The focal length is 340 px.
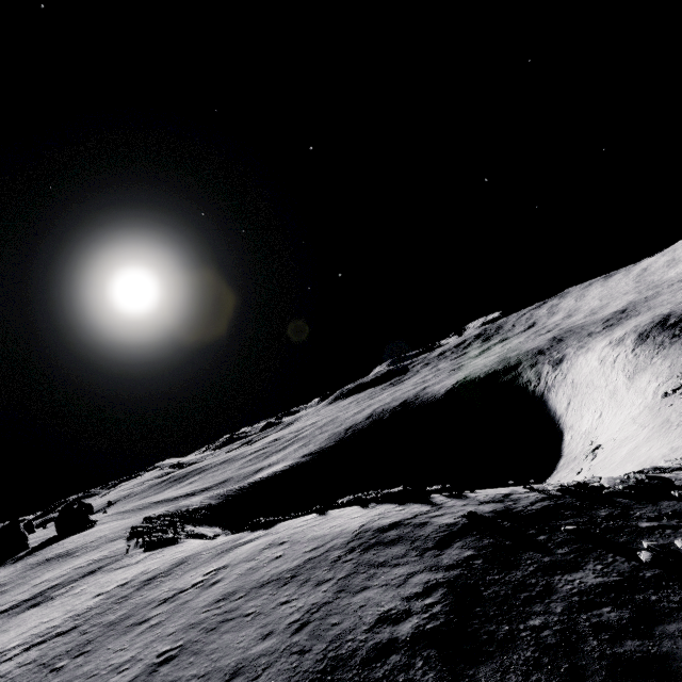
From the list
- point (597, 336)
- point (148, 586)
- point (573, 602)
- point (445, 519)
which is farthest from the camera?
point (597, 336)

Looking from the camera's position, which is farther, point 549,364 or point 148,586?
point 549,364

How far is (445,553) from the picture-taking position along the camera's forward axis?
489 inches

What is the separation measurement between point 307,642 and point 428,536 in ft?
20.0

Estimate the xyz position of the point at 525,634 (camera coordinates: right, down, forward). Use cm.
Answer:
(453, 720, 836)

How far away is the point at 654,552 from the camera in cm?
1056

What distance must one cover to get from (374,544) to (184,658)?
7413 millimetres

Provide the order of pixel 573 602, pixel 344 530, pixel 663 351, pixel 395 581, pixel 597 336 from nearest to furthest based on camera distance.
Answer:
1. pixel 573 602
2. pixel 395 581
3. pixel 344 530
4. pixel 663 351
5. pixel 597 336

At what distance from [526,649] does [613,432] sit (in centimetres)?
5625

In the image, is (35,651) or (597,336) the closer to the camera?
(35,651)

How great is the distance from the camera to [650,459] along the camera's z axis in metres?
36.1

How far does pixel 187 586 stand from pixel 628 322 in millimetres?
96301

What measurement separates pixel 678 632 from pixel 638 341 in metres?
68.9

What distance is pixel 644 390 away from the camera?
51125 millimetres

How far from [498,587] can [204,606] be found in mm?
11416

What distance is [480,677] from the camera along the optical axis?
757 centimetres

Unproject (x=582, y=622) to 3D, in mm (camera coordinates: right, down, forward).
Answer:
(5945, 6942, 8398)

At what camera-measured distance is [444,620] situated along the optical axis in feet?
30.5

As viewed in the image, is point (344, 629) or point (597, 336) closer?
point (344, 629)

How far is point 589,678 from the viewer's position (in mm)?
7047

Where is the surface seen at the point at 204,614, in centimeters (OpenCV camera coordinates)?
(-533, 1064, 1327)

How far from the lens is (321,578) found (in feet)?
42.3

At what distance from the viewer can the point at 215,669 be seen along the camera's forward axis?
10.0 m
